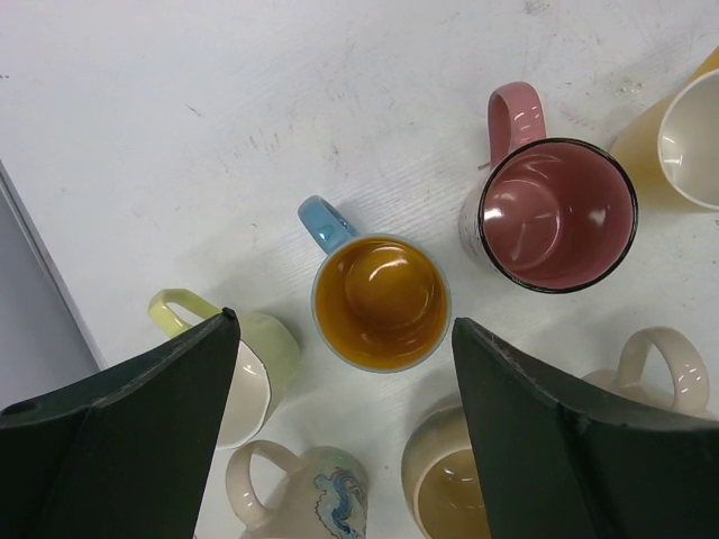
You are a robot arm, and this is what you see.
Q1. Is the white patterned mug at (320,504) at a distance of less than 30 cm from the tips of the gripper fingers?
A1. Yes

